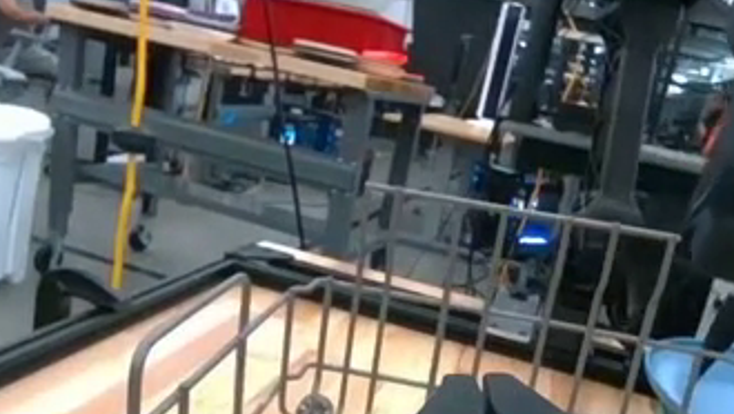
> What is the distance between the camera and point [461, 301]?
About 33.5 inches
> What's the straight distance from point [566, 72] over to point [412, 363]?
About 32.5 inches
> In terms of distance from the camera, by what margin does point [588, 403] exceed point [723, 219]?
About 7.2 inches
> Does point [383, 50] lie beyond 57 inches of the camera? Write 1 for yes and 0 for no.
1
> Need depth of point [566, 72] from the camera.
About 52.5 inches
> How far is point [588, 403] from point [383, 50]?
About 94.2 inches
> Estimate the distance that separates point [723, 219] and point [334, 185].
About 88.1 inches
